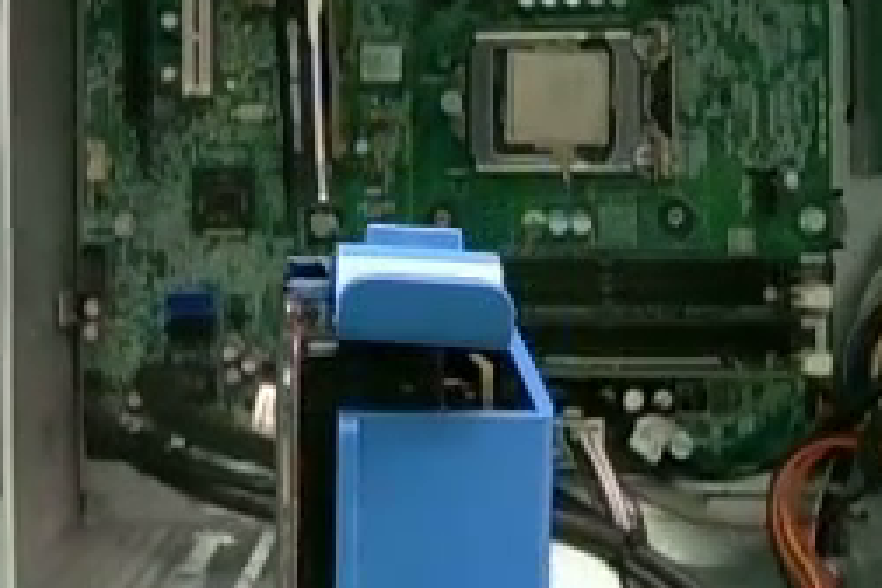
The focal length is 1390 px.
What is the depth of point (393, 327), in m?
0.131
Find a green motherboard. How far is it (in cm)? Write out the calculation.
Position in the image: (516, 12)
Opposite edges: (84, 76), (830, 88)
Size in the image = √((830 - 84)² + (88 - 76)²) = 746 px
Physical size ≈ 24.2 cm
Distance = focal length × physical size / size in the image = 1390 × 24.2 / 746 = 45.1 cm
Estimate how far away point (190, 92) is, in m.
0.447
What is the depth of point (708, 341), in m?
0.436
